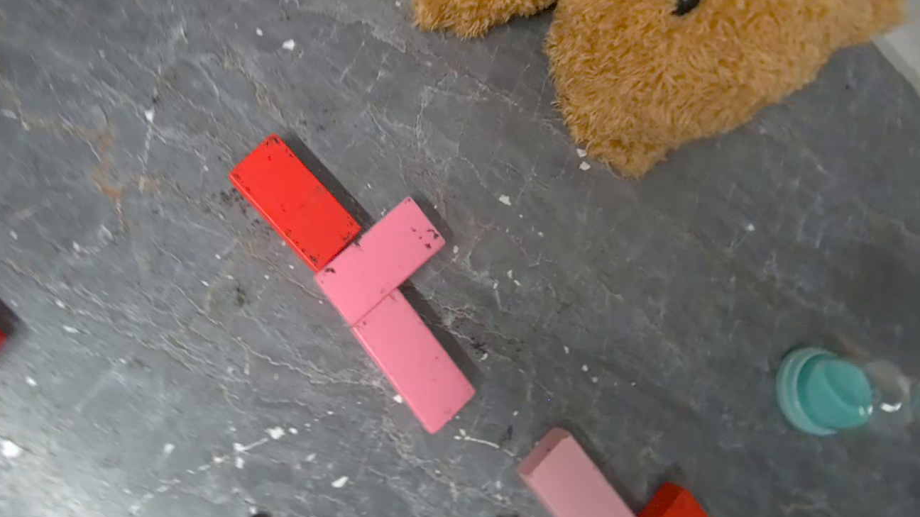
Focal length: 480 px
What would the end pink block measure tip to tip, in cm? Number only.

6.0

How wide is the end pink block, so I know how far to open the claw, in cm? Number only.

2.9

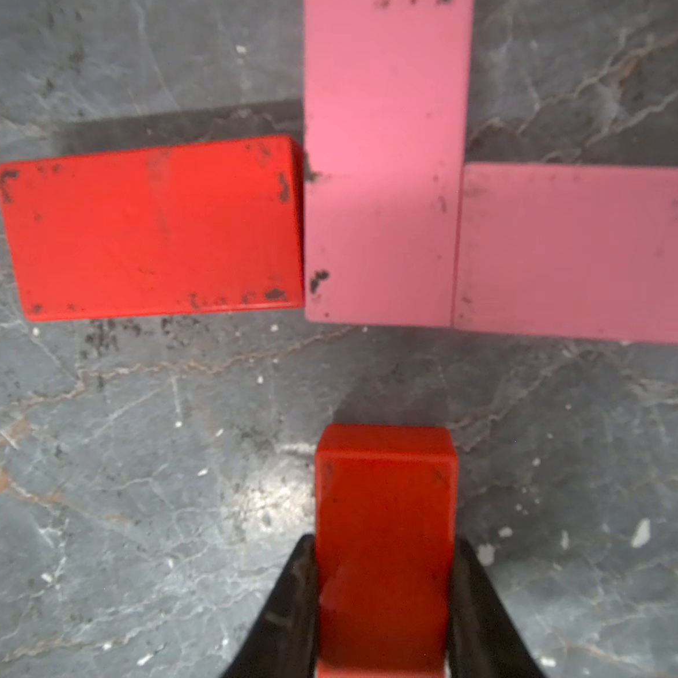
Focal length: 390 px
What would the flat red block seen at x=151, y=226 measure tip to tip, in cm? Number only.

6.2

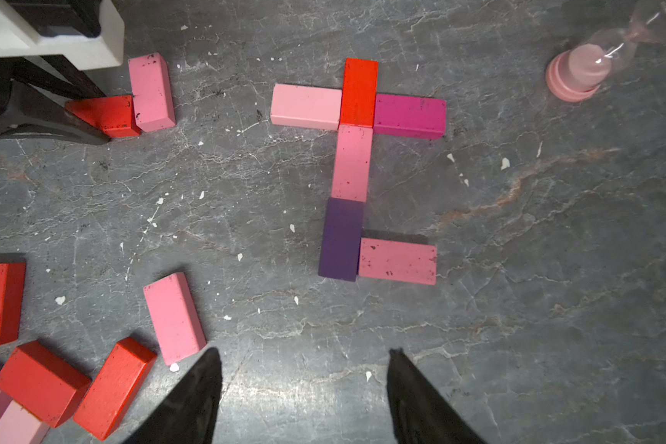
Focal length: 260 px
What would the light pink foot block seen at x=397, y=260 measure tip to tip, in cm? Number only.

6.1

